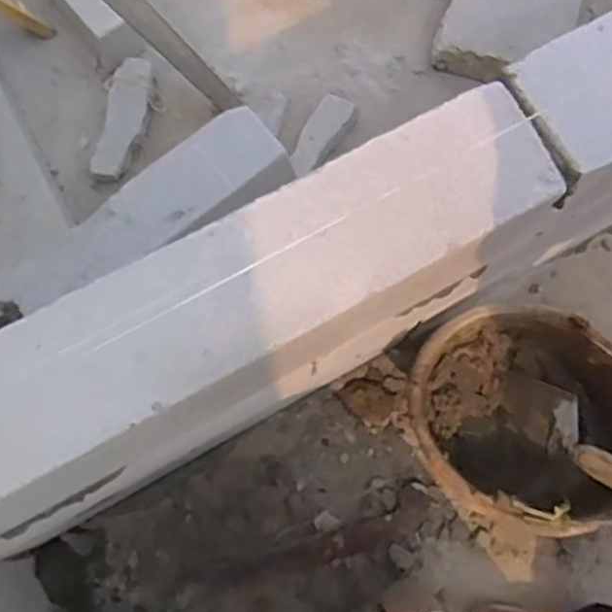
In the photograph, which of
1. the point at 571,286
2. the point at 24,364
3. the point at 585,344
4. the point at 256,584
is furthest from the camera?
the point at 571,286

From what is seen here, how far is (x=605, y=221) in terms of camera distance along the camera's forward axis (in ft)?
3.738

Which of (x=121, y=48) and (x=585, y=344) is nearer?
(x=585, y=344)

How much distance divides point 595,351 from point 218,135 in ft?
1.835

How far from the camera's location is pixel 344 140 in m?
1.146

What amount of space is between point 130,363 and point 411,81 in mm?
901

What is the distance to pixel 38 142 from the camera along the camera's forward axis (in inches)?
45.78

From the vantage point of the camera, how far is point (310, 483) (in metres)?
1.047

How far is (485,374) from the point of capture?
3.147 feet

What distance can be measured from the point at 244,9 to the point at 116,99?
0.279 metres

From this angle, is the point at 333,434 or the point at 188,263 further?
the point at 333,434

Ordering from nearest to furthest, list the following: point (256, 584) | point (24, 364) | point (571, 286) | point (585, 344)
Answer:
point (24, 364)
point (585, 344)
point (256, 584)
point (571, 286)

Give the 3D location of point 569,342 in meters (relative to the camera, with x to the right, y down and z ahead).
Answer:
(0.349, 0.048, 0.929)

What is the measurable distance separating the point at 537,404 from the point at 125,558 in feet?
2.029

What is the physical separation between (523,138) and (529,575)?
0.746 metres

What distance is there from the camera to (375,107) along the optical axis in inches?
46.16

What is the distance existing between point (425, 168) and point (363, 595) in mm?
740

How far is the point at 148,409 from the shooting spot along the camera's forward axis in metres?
0.452

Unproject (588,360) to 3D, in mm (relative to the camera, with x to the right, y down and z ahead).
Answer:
(366, 71, 913)

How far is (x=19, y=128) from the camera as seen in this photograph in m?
1.101

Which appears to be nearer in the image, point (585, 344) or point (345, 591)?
point (585, 344)

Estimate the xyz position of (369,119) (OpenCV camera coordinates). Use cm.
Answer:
(10.7, -31.4, 116.2)

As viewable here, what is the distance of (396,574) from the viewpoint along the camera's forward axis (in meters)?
1.008
